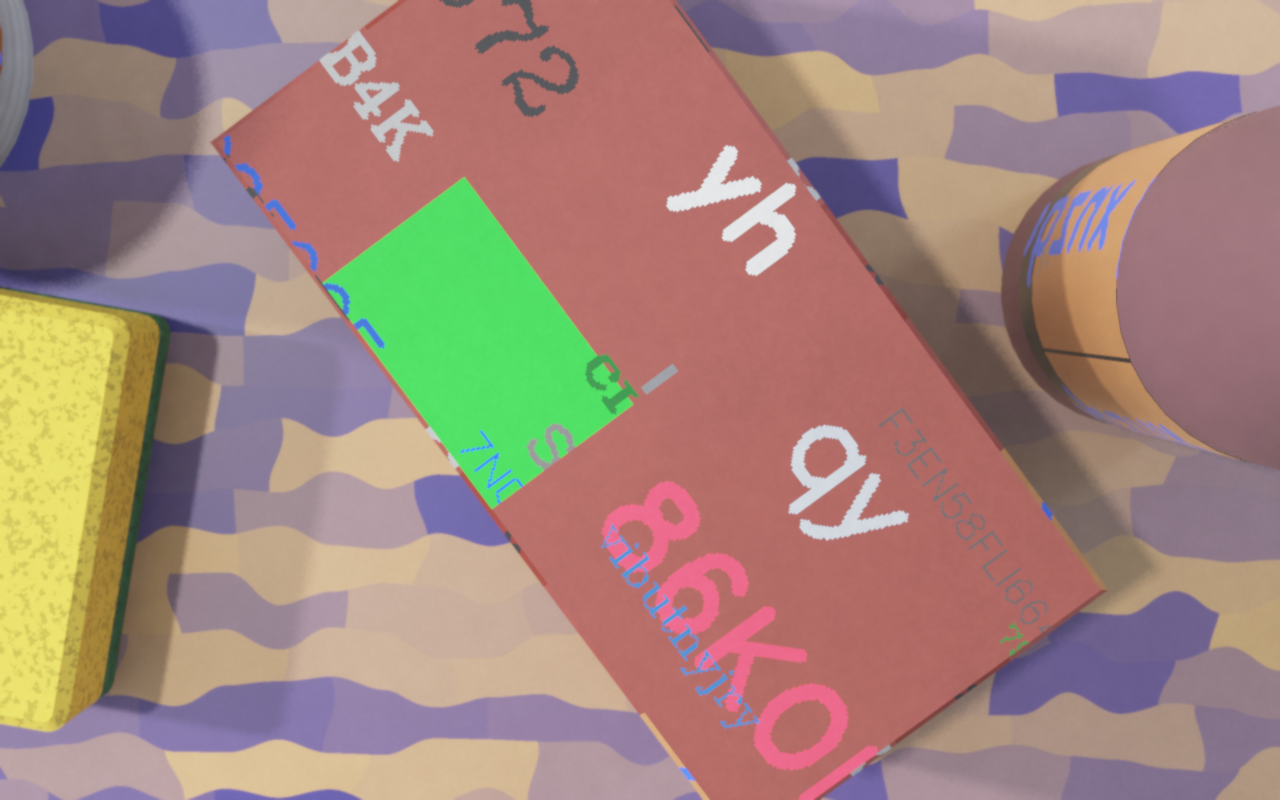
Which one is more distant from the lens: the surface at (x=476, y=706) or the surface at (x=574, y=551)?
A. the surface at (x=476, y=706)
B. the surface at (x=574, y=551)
A.

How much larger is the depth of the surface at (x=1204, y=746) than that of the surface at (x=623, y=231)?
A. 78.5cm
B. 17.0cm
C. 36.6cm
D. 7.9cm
D.

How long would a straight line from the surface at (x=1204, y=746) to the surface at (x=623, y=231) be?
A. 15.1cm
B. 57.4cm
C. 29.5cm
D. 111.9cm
A.

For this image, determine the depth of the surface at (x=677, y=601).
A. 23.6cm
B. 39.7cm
A.

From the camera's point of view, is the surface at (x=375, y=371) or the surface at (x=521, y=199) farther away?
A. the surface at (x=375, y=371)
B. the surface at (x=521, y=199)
A.

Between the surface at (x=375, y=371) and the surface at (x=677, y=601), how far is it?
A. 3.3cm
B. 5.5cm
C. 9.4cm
C.

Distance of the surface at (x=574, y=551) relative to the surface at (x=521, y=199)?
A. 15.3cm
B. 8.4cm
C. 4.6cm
C.

